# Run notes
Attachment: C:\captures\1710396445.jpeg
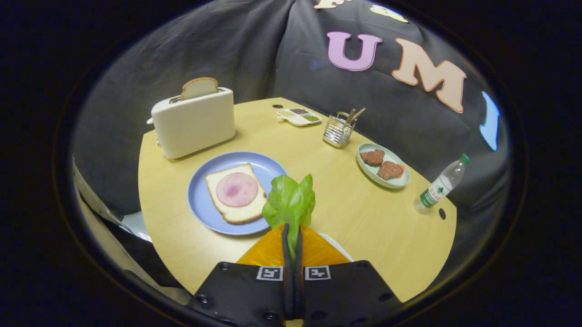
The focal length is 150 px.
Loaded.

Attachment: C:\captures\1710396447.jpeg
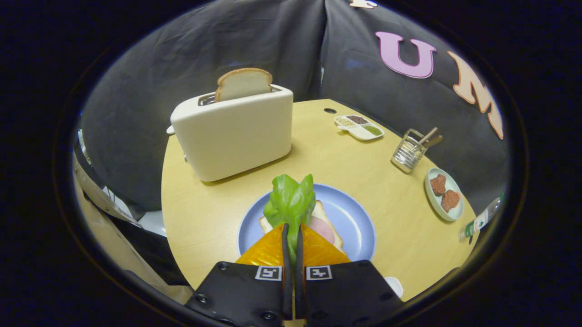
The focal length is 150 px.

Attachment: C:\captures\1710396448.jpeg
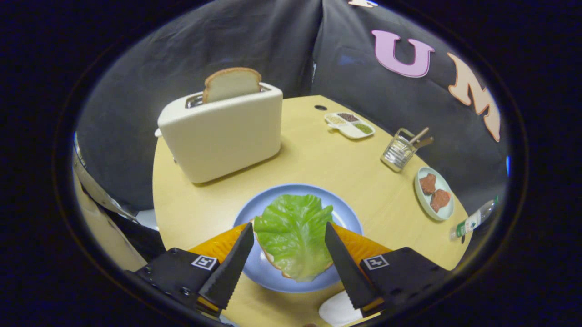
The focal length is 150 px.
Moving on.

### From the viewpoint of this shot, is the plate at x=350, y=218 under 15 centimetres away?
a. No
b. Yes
a.

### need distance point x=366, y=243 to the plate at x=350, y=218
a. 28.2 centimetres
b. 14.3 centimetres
b.

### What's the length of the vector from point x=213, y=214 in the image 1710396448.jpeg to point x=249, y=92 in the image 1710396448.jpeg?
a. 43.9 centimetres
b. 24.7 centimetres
b.

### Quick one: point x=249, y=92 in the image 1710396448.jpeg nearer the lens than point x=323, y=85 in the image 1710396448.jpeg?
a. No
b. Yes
b.

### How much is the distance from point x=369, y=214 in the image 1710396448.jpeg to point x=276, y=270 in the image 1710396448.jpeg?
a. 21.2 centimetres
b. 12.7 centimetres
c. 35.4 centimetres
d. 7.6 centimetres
a.

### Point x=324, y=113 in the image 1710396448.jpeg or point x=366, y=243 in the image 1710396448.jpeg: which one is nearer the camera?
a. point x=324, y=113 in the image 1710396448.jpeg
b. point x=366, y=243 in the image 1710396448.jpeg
b.

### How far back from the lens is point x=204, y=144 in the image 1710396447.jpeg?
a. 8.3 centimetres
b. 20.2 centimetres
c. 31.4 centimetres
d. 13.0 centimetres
b.

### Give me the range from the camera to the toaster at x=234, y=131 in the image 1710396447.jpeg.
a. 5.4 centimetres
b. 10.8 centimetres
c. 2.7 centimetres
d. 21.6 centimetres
d.

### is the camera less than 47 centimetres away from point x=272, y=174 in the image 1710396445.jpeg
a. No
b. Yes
b.

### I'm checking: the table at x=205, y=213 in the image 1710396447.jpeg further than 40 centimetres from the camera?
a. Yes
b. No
b.

